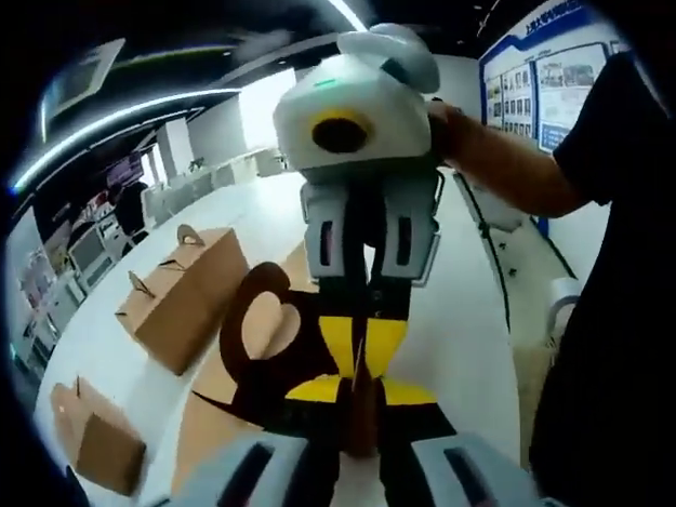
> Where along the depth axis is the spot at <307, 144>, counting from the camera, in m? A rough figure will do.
0.09 m
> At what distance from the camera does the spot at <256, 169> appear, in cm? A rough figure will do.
433 cm
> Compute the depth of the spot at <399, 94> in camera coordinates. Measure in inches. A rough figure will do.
3 in
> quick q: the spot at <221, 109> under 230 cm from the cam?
no
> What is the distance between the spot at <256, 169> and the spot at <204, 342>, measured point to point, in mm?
4762 mm
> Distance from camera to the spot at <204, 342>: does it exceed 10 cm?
yes
